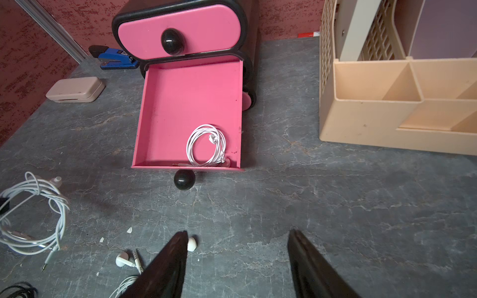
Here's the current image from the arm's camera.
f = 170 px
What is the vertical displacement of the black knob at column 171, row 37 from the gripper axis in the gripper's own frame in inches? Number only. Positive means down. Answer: -4.2
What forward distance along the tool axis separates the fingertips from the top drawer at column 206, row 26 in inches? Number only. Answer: 7.6
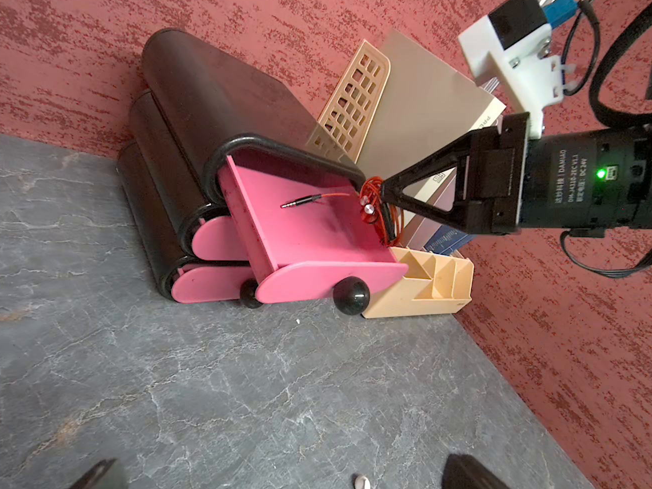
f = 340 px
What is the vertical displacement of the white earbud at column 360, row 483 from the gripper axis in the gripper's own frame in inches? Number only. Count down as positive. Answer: 8.5
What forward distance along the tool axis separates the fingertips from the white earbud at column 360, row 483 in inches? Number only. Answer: 5.6
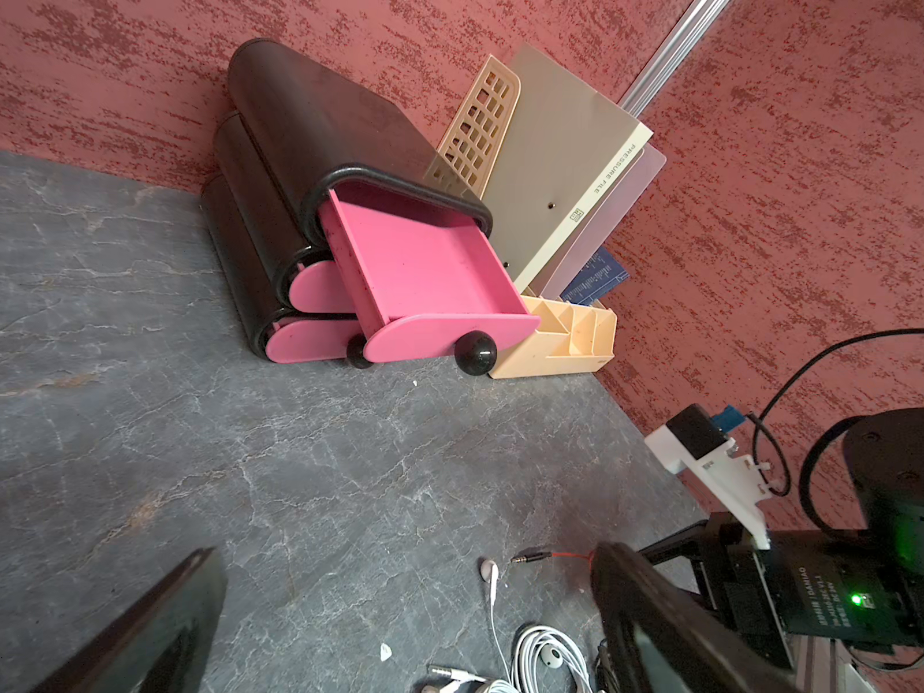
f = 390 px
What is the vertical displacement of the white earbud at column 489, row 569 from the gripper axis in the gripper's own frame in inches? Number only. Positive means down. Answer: 8.5
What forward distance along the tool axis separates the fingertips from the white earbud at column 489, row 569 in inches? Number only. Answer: 5.8
